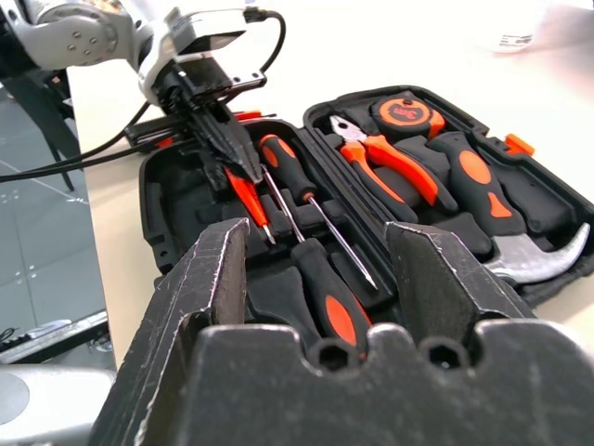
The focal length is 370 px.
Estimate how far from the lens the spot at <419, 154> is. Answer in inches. About 11.8 in.
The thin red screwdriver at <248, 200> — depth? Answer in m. I'd say 0.272 m.
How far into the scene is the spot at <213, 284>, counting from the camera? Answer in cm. About 6.3 cm from the camera.
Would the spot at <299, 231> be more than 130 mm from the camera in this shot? yes
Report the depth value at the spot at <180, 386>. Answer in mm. Roughly 52 mm from the viewpoint.
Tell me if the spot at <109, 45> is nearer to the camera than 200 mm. no
